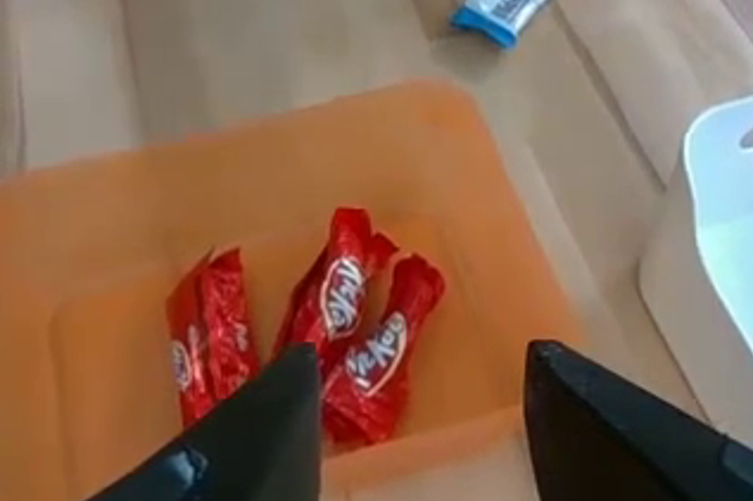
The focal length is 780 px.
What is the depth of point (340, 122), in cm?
28.4
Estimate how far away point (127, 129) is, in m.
0.354
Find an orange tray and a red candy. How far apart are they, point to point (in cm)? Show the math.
Orange tray: at (79, 236), depth ≈ 28.7 cm
Red candy: at (217, 364), depth ≈ 27.5 cm
Gap across the image ≈ 7.1 cm
Depth gap = 28.7 - 27.5 = 1.2 cm
Straight-line distance = sqrt(gap across the image^2 + depth gap^2) = sqrt(7.1^2 + 1.2^2) = 7.2 cm
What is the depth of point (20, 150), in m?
0.348
